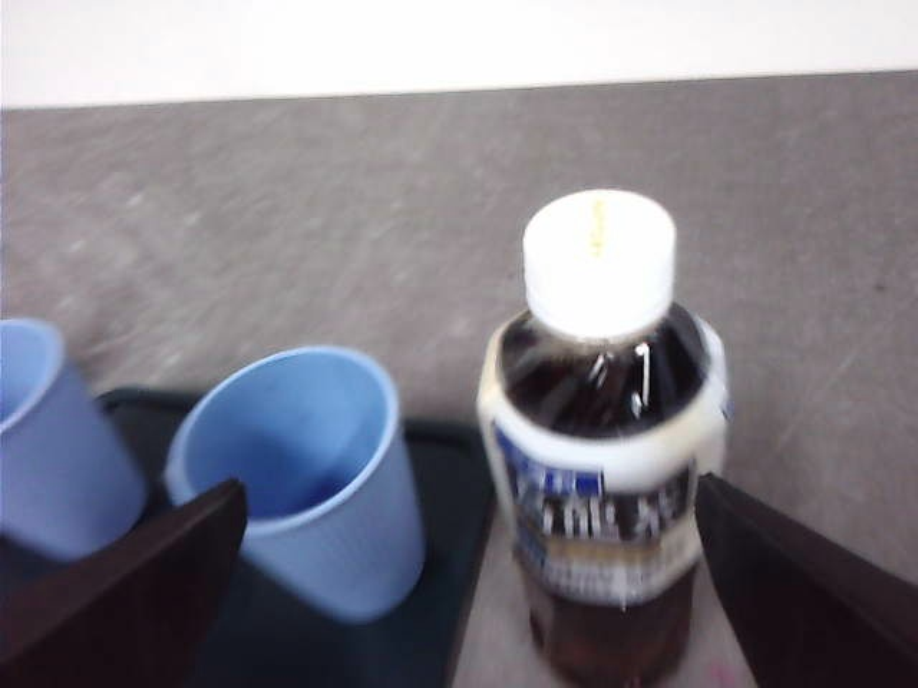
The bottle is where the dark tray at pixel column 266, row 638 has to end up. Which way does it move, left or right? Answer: Right.
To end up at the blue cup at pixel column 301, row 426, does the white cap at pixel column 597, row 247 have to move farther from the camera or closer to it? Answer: Farther.
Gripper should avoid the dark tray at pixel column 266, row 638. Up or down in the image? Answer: Up.
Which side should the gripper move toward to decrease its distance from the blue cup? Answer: Left.
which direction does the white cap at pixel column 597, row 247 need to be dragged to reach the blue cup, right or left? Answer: Left.
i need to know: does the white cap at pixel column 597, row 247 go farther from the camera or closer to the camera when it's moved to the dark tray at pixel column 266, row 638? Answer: Farther.
